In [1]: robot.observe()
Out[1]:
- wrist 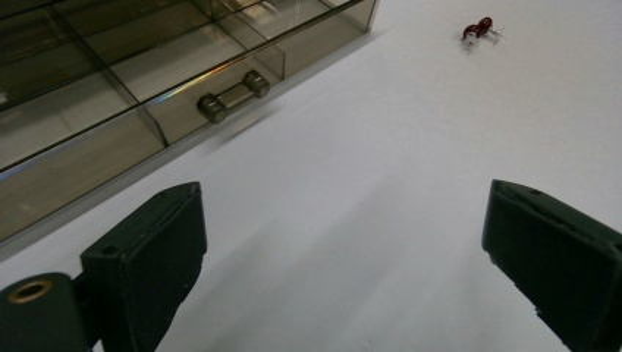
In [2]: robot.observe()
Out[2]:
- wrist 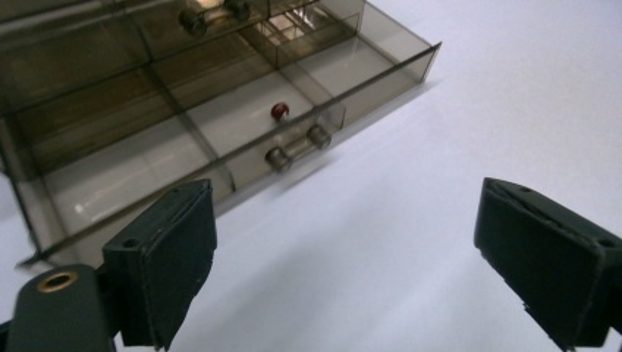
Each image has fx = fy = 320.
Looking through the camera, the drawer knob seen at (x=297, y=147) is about 16 cm away.
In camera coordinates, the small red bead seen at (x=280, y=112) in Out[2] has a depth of 18 cm.
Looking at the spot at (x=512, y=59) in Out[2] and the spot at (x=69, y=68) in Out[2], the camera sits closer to the spot at (x=69, y=68) in Out[2].
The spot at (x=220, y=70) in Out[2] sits 20 cm from the camera.
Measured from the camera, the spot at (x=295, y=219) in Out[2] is 16 cm away.
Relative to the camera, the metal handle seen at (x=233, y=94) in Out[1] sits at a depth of 15 cm.
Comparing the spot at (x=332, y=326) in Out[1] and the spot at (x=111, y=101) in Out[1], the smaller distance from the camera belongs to the spot at (x=332, y=326) in Out[1].
